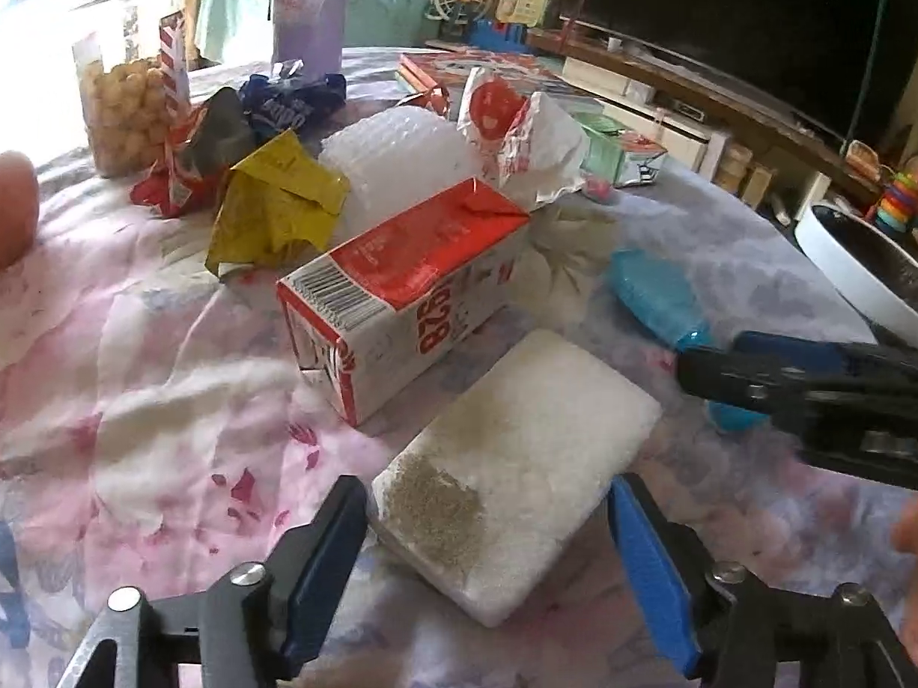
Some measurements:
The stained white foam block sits 0.112 meters from the camera.
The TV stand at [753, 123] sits 1.070 meters from the camera.
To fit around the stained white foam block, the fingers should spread 0.047 meters.
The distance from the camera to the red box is 0.128 meters.
